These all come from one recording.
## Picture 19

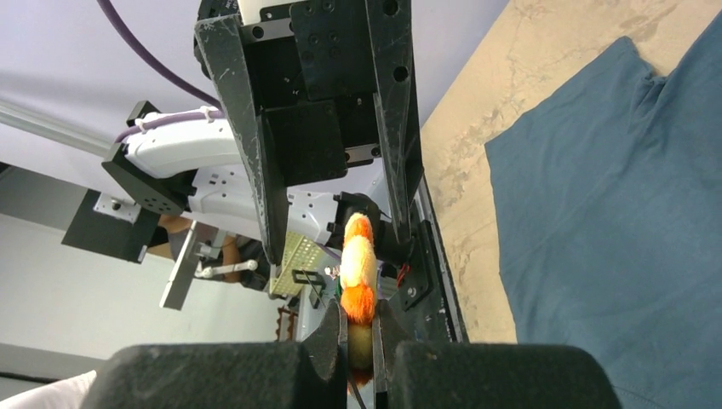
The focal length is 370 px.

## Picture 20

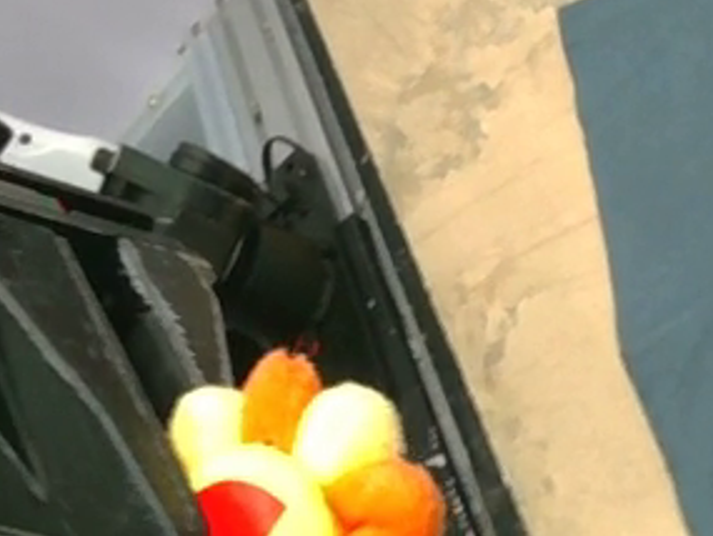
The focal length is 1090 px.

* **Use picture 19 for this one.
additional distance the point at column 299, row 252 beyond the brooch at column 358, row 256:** 86.6 centimetres
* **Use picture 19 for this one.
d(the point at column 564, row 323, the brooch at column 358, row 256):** 27.4 centimetres
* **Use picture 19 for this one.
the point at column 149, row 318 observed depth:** 253.2 centimetres
